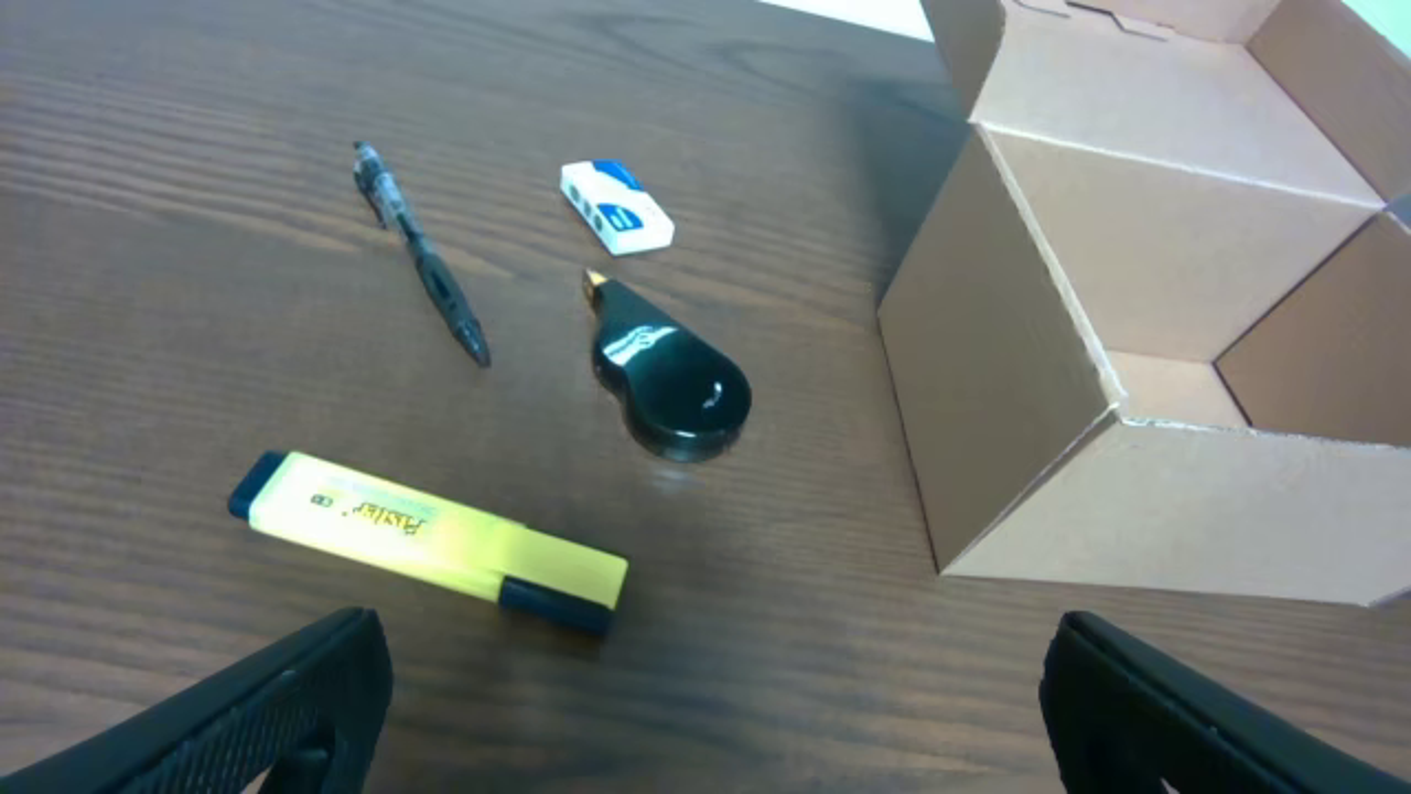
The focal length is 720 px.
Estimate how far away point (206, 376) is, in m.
0.239
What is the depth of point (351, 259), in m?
0.286
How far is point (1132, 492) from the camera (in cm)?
21.6
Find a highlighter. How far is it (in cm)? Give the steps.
Pixel: (305, 499)
Edges: (242, 480), (616, 599)
Size in pixels = √((616 - 242)² + (599 - 480)²) = 392 px
Physical size ≈ 11.5 cm
Distance = focal length · physical size / size in pixels = 720 · 11.5 / 392 = 21.1 cm
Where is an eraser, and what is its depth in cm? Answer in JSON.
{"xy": [625, 217], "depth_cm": 31.5}
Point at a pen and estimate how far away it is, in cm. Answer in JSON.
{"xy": [375, 179], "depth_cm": 30.7}
